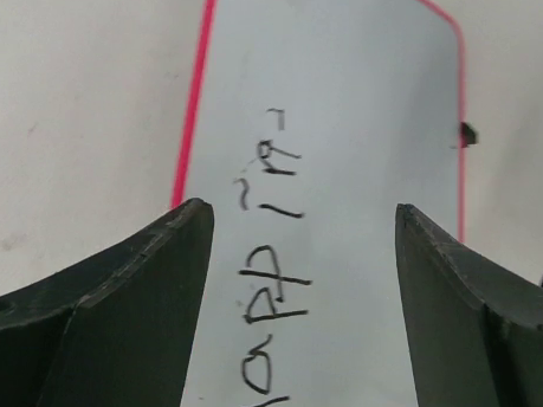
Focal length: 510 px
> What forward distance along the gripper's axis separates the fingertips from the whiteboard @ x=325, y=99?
Something like 19.9cm.
